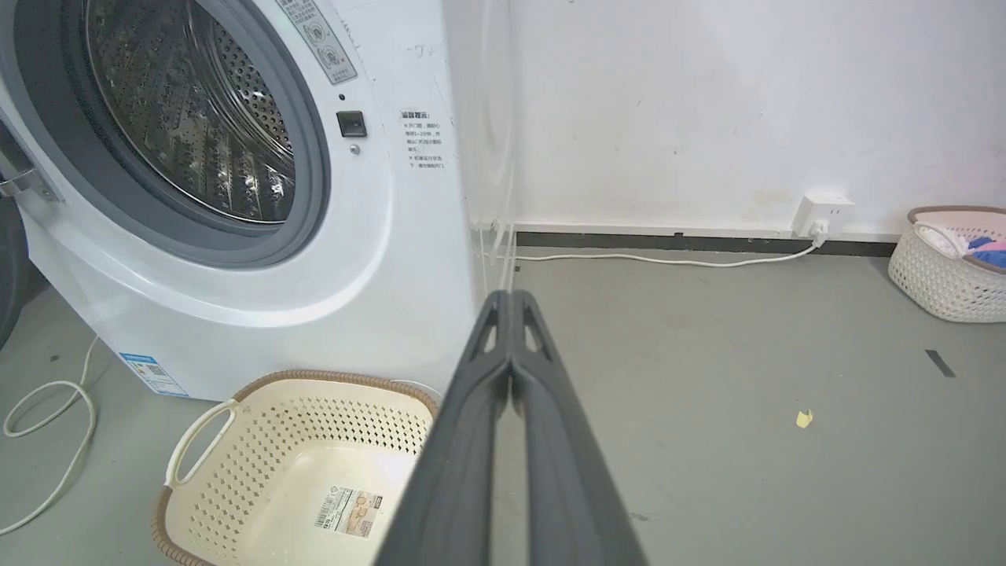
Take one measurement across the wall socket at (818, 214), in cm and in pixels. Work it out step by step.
Physical span ≈ 11.6 cm
Endpoints: (796, 213), (852, 216)
Span in the image = √((852 - 796)² + (216 - 213)²) = 56 px
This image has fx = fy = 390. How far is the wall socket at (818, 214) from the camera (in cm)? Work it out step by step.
Depth = focal length · physical span / span in the image = 390 · 11.6 / 56 = 80.8 cm
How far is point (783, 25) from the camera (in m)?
0.66
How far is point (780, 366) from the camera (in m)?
0.69
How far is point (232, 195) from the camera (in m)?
0.57
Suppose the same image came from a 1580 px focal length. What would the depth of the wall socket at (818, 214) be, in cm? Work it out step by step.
Depth = focal length · physical span / span in the image = 1580 · 11.6 / 56 = 327.3 cm
